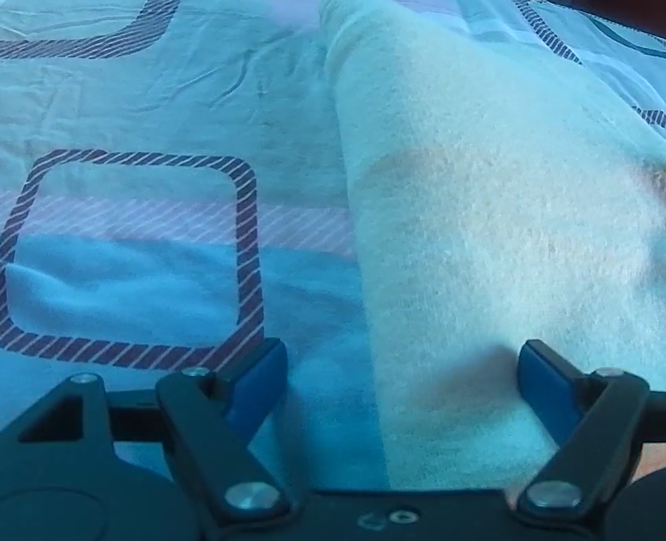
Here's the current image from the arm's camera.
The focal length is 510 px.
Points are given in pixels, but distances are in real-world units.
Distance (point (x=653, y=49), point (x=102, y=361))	61.3 cm.
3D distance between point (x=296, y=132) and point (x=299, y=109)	2.2 cm.
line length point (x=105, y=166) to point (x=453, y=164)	14.7 cm.
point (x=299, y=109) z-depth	25.7 cm.
